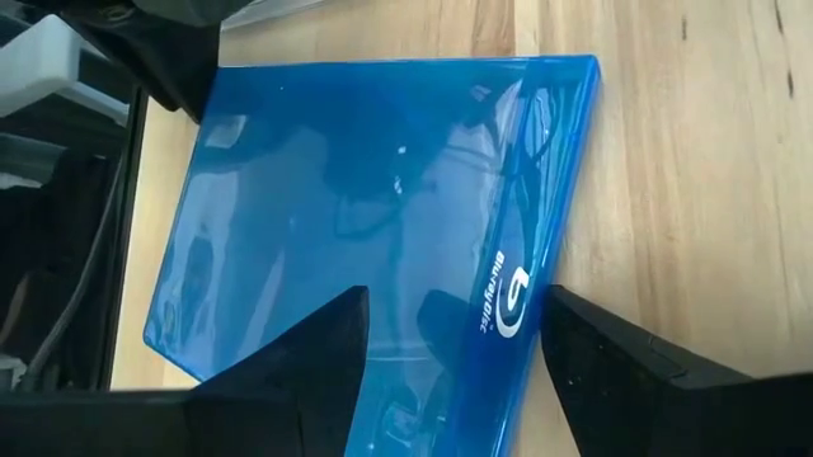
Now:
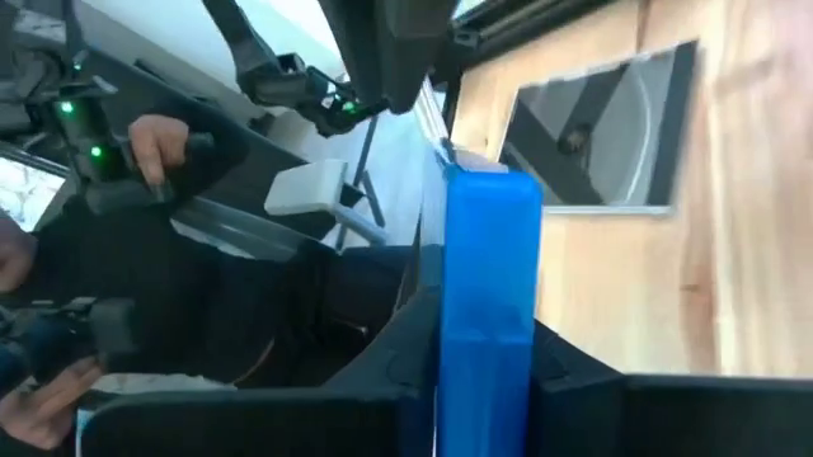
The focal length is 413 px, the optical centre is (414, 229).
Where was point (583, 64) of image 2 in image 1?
out of view
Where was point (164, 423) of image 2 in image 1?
on the gripper
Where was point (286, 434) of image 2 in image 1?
on the gripper
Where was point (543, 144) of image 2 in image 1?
out of view
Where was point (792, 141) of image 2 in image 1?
out of view
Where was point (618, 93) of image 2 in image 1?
out of view
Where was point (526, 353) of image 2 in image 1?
on the gripper
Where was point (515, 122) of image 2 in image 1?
out of view
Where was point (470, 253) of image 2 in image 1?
moved
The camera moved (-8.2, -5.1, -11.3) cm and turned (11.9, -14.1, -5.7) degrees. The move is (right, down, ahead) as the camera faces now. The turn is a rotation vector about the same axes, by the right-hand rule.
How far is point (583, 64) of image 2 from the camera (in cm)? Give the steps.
In image 1: out of view, so can't triangulate
Depth ~ 34.8 cm
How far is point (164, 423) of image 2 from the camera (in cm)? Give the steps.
In image 1: it moves with the camera, so can't triangulate
Depth ~ 3.5 cm
